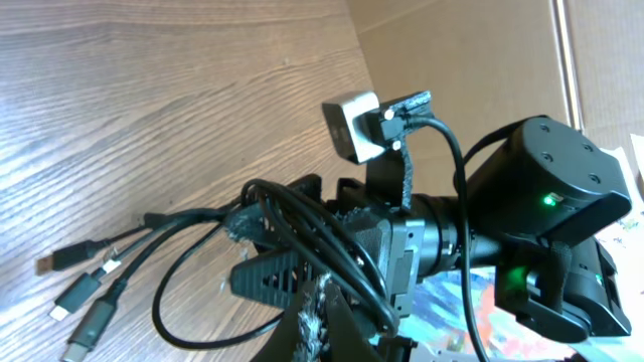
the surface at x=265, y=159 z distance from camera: 54.4 cm
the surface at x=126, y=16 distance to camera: 39.0 cm
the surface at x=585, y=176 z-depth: 18.0 cm
